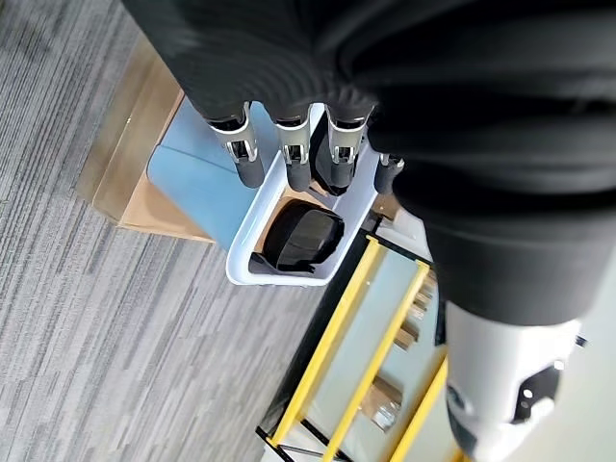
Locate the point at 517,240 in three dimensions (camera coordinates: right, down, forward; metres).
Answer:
(0.036, -0.001, 0.053)

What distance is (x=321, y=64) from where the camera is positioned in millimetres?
72

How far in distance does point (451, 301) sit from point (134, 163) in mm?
500

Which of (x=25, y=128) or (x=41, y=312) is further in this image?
(x=41, y=312)

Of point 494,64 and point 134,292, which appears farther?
point 134,292

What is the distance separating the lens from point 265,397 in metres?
1.65

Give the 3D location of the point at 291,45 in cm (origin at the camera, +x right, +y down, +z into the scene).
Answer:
(-0.5, -4.6, 6.9)

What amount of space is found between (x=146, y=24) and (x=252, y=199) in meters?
0.28

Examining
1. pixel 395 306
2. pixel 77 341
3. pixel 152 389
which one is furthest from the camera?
pixel 395 306

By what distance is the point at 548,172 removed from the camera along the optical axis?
48mm

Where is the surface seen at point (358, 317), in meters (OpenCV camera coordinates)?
(0.267, 0.420, 1.832)

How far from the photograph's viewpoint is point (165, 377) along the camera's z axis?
90.9cm

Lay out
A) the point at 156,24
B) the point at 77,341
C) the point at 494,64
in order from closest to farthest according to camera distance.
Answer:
the point at 494,64
the point at 156,24
the point at 77,341

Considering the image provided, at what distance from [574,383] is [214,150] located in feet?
6.10

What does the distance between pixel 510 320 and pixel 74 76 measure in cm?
59.8

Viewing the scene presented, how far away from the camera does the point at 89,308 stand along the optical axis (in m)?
0.62

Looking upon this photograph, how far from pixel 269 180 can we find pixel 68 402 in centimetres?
74.6

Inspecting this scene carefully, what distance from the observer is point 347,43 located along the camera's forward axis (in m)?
0.06

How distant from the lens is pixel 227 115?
4.33 inches

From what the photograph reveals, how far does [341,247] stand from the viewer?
23.63 inches

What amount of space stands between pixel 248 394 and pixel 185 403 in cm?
44.9

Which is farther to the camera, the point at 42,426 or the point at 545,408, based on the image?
the point at 42,426

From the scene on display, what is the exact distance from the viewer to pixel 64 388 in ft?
2.13
